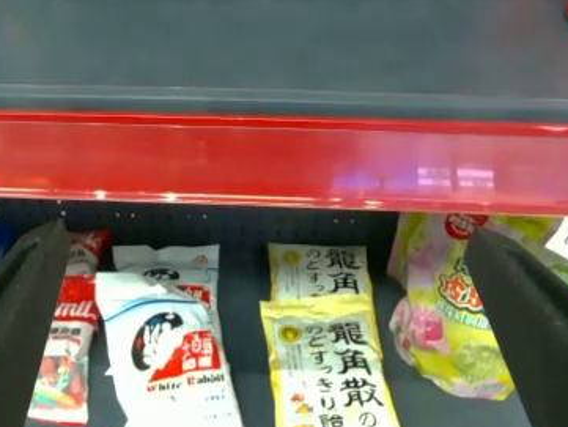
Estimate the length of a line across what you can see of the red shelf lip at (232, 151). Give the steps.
True span: about 3.4 cm
Opposite edges: (231, 203), (233, 118)
Span in pixels = sqrt((233 - 231)^2 + (203 - 118)^2) = 85 px
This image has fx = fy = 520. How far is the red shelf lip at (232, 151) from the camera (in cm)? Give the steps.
Depth = focal length * true span / span in pixels = 520 * 3.4 / 85 = 20.8 cm
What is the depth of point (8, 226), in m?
0.597
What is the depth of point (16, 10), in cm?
26.3
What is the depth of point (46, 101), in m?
0.210
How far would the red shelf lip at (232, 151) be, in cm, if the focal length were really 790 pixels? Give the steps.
Depth = focal length * true span / span in pixels = 790 * 3.4 / 85 = 31.6 cm
